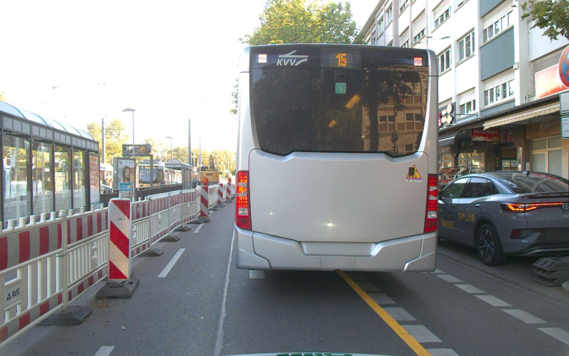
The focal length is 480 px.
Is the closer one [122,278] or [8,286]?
[8,286]

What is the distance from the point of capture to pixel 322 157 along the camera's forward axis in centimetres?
569

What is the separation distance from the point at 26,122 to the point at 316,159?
294 inches

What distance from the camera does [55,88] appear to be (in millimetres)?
22112

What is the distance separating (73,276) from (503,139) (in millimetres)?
19534

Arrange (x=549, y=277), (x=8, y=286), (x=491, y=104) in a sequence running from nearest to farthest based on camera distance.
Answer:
(x=8, y=286) → (x=549, y=277) → (x=491, y=104)

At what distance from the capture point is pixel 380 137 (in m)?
5.70

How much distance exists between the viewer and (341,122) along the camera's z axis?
5727 millimetres

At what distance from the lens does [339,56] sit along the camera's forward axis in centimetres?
580

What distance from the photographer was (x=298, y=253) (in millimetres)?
5711

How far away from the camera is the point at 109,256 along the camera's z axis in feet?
19.8

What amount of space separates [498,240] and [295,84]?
4.80 m

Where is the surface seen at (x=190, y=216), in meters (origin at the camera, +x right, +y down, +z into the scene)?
(-3.06, 1.21, 14.77)

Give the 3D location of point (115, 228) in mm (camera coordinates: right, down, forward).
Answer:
(-2290, 674, 6323)

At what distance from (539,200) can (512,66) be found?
1369 cm

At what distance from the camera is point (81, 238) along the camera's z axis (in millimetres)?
6189

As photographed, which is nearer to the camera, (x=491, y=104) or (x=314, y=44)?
(x=314, y=44)

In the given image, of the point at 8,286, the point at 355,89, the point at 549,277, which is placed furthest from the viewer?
the point at 549,277

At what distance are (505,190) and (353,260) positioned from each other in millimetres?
4029

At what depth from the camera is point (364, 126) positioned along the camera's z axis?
573 cm

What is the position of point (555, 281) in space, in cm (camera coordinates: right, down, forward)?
(384, 146, 690)

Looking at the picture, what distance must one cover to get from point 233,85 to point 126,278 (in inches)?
1617

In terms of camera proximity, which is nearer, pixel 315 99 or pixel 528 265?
pixel 315 99
